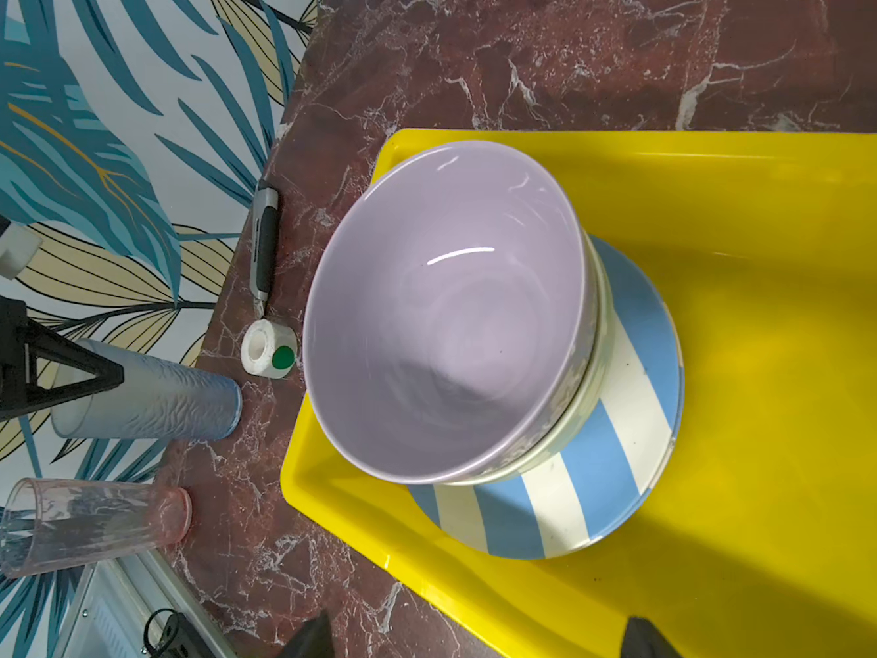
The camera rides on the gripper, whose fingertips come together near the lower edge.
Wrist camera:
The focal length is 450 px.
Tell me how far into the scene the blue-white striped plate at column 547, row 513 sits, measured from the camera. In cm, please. approx. 26.6 cm
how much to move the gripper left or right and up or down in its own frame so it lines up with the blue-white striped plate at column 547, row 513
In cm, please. 4.8 cm to the right, then 9.6 cm down
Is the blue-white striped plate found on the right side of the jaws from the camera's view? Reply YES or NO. YES
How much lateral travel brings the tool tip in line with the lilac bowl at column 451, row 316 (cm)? 0.9 cm to the left
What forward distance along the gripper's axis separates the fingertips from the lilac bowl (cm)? approx. 19.5 cm
